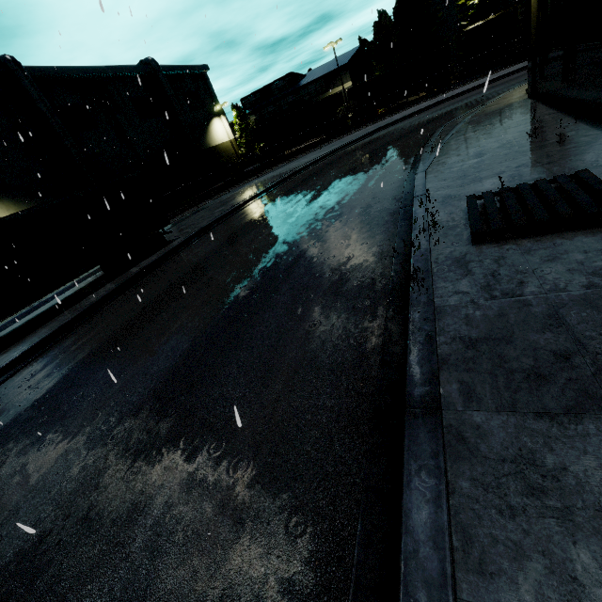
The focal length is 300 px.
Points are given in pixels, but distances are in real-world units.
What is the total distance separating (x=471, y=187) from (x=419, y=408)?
658 centimetres

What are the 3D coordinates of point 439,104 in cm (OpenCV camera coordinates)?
(1290, -1823, 2798)

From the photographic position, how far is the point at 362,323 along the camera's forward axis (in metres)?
4.91

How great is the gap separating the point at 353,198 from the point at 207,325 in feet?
25.0

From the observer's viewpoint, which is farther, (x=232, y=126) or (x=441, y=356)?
(x=232, y=126)

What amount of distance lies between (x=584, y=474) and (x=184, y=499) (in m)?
3.70

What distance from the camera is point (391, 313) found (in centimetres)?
473

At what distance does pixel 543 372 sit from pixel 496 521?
148 centimetres

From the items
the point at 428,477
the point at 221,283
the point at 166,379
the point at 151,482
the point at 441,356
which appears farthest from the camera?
the point at 221,283

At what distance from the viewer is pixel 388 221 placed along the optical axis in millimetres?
8219

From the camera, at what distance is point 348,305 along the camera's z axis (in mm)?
5500

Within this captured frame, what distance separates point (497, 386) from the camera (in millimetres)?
2906

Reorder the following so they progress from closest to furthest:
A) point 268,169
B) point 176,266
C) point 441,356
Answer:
point 441,356, point 176,266, point 268,169

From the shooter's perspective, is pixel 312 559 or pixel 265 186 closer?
pixel 312 559

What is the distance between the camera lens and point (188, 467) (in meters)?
3.76

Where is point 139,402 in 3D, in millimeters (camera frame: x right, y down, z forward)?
(-2845, 1783, 5309)

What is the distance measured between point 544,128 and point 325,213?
7159 millimetres

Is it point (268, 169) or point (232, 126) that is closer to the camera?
point (268, 169)

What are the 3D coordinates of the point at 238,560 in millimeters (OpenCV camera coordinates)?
(-561, 2326, 2701)

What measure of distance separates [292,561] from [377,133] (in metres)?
30.6

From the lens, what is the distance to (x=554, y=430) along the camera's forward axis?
2.42 metres

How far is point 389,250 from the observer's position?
674 cm

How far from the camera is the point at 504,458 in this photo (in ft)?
7.82
